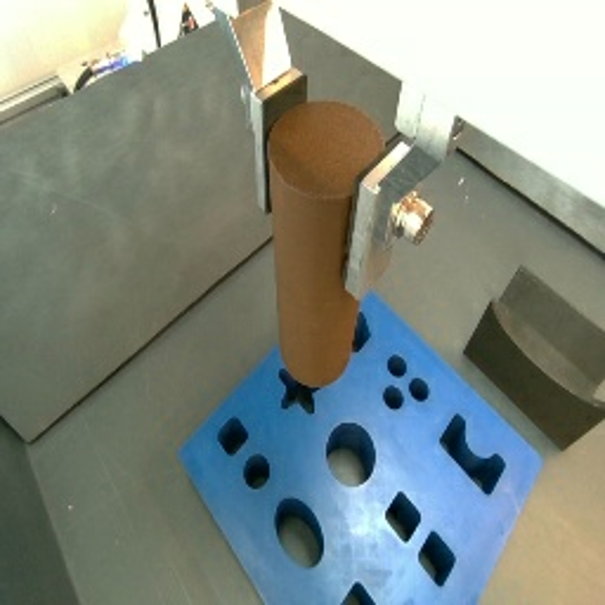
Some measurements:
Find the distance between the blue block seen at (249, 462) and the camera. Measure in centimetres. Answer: 32.5 centimetres
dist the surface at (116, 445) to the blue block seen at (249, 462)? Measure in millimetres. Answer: 153 millimetres
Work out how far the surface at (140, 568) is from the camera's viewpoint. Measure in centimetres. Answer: 32.9 centimetres
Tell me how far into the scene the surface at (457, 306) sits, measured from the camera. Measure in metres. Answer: 0.460 metres
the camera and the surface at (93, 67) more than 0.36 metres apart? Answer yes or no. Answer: yes
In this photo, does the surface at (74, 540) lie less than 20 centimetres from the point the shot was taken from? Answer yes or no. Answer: no
